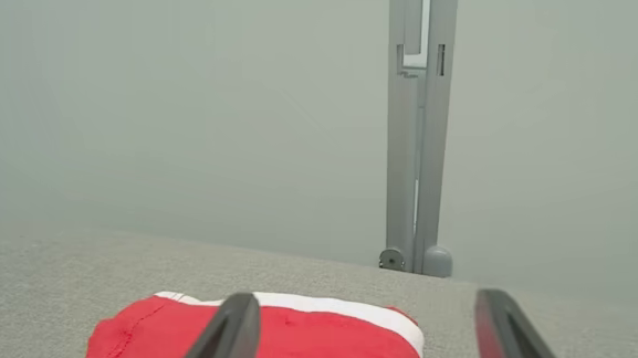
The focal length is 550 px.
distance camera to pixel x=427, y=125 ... 62.8 centimetres
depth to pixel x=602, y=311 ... 34.5 centimetres
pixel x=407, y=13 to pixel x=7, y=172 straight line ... 67.6 centimetres
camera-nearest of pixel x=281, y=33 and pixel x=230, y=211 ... pixel x=281, y=33
